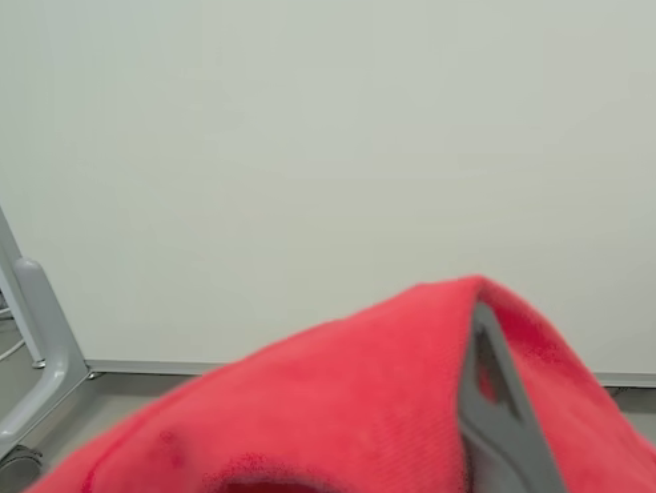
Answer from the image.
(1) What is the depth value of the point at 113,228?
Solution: about 87.0 cm
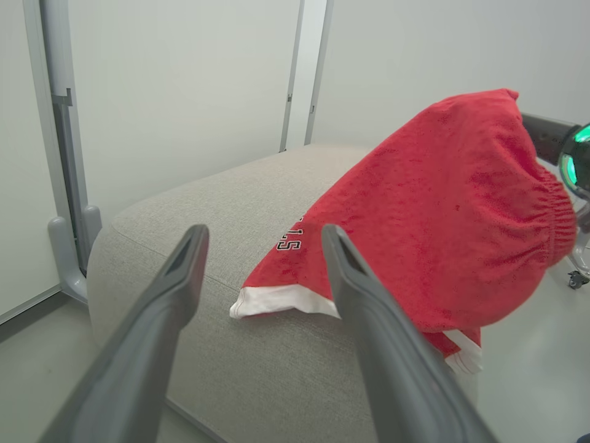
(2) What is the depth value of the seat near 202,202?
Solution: about 48.6 cm
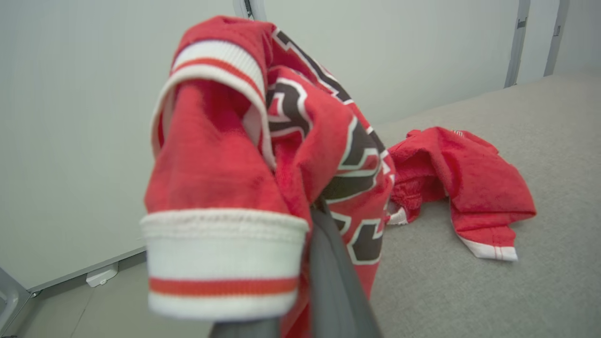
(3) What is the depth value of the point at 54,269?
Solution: about 71.1 cm
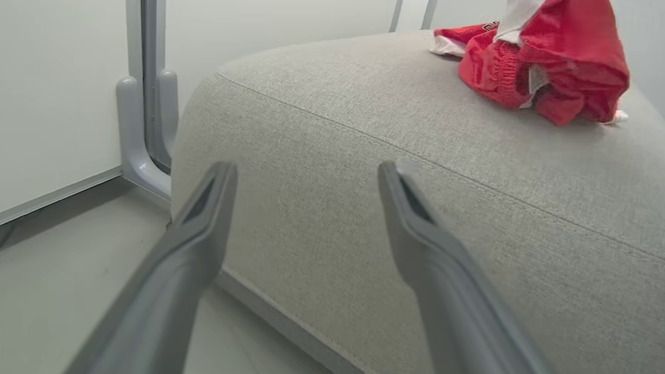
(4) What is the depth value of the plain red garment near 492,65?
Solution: about 34.6 cm
